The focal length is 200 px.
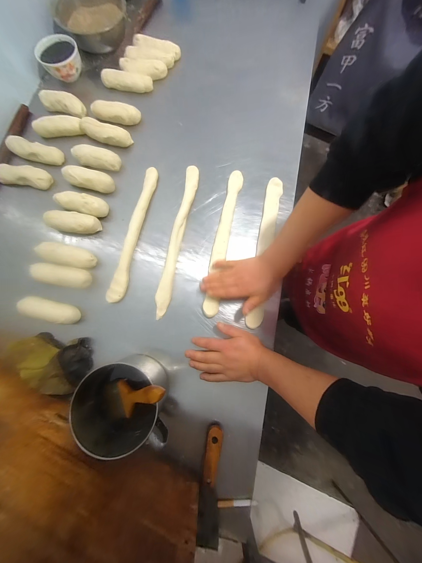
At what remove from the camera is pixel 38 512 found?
0.224 meters

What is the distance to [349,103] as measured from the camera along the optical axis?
1.262 metres

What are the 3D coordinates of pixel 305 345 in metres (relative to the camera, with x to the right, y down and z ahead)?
(0.561, 0.381, 1.184)

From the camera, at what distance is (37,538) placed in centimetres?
20.3

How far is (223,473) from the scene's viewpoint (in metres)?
0.389

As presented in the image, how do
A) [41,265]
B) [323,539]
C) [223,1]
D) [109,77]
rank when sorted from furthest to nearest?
[323,539], [223,1], [109,77], [41,265]

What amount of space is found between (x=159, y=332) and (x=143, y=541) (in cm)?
29.2

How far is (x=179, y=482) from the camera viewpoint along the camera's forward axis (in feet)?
1.144

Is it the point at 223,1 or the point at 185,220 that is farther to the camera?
the point at 223,1

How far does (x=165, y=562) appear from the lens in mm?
232

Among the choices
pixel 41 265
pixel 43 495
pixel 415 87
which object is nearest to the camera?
pixel 415 87

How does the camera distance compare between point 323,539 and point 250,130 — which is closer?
point 250,130

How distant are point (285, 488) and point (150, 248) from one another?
1181 millimetres

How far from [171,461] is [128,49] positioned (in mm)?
1068

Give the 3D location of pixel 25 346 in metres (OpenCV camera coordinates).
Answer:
(-0.389, 0.136, 0.416)

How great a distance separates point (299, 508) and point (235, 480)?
859 millimetres

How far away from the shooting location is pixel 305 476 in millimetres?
1034

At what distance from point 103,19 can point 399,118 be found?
0.951m

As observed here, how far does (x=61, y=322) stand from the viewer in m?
0.422

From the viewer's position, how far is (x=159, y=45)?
0.599 m

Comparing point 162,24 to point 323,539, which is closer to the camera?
point 162,24

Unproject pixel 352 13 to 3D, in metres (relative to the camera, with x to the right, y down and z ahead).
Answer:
(0.727, -1.369, 1.015)

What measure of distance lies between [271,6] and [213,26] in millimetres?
209
